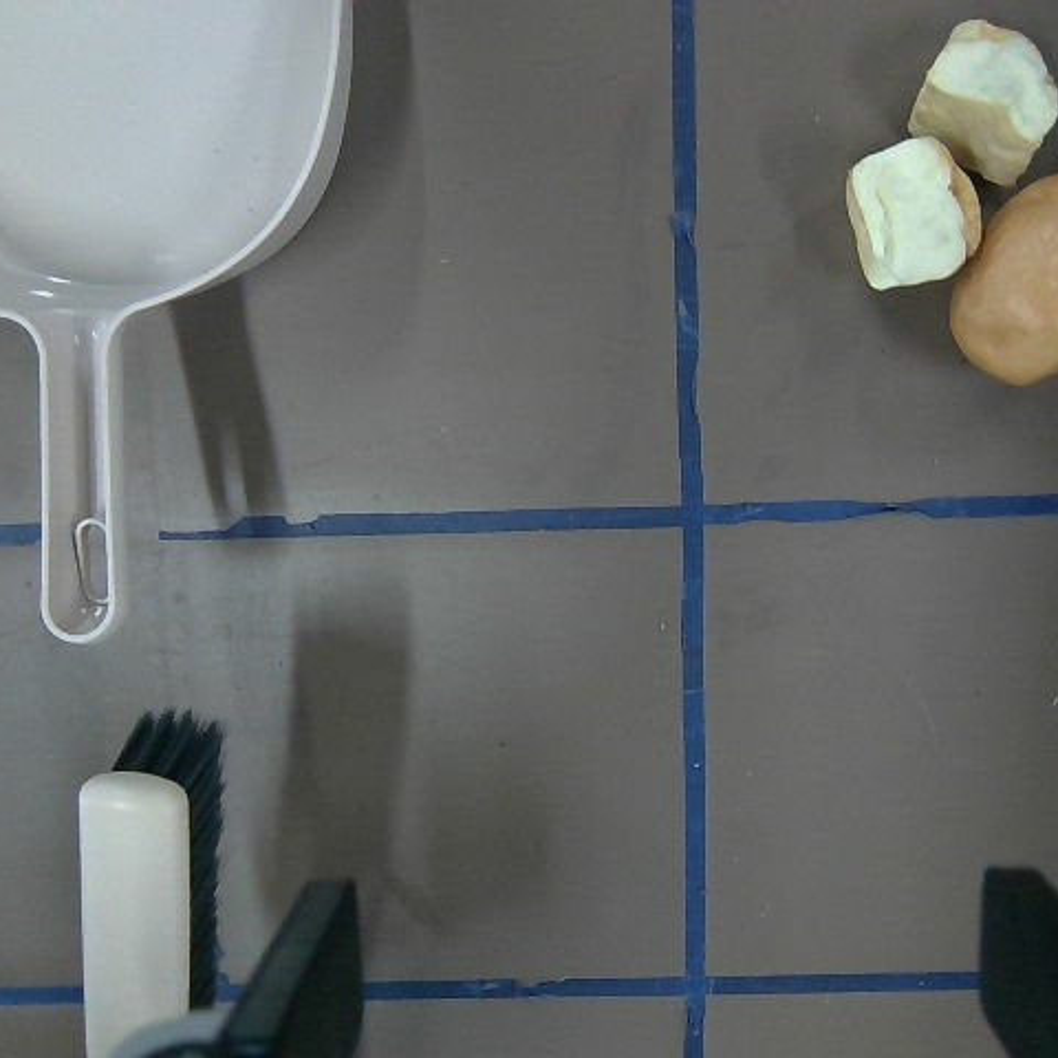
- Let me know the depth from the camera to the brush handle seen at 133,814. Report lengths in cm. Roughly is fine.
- The brush handle seen at 133,814 sits about 38 cm away.
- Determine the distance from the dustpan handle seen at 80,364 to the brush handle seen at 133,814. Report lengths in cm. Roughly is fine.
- ~18 cm
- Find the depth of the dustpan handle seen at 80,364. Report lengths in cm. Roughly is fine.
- Its depth is about 41 cm.
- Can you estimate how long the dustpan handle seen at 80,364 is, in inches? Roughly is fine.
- About 5 in, I think.
